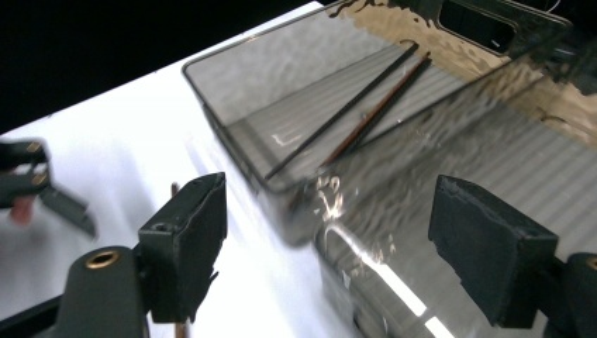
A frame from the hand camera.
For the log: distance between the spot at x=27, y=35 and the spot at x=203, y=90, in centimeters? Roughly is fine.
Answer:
Close to 41 centimeters.
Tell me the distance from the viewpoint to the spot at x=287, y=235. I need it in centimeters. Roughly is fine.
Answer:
The spot at x=287, y=235 sits about 20 centimeters away.
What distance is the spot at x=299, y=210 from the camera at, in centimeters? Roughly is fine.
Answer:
It's roughly 18 centimeters from the lens.
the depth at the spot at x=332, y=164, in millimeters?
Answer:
166 millimeters.
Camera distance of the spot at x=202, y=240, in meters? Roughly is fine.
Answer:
0.07 meters or so.
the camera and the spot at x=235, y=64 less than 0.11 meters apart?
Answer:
No
